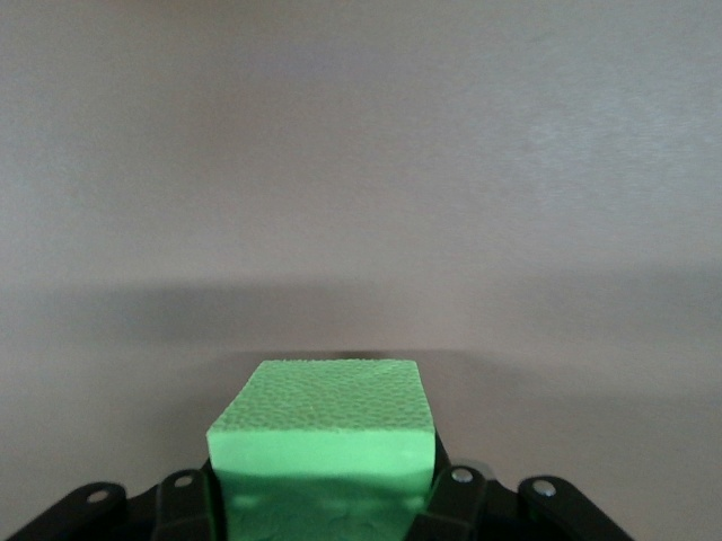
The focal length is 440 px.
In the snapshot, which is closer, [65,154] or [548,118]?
[548,118]

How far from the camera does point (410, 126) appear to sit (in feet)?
0.660

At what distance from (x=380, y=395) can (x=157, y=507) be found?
0.067 m

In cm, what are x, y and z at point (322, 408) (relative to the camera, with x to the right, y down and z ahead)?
(-1.2, 4.0, 12.7)

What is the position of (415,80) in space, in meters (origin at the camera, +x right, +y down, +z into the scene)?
(0.024, -0.088, 0.199)

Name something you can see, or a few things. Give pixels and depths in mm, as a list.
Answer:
- green block (324,433): 113 mm

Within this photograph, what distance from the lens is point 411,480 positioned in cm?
11.5

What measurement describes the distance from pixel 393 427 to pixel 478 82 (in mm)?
157

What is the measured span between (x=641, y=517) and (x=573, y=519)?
0.160 m

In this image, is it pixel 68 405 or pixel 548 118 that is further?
pixel 68 405

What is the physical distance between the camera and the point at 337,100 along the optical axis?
0.203 meters

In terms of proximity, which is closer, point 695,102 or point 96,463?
point 695,102

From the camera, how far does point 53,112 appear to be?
219mm

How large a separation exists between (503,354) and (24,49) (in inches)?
11.05

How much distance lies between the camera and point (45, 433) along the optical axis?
24.0cm

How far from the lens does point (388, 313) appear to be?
21.0 cm

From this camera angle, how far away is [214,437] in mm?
115

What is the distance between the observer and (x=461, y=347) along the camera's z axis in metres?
0.209
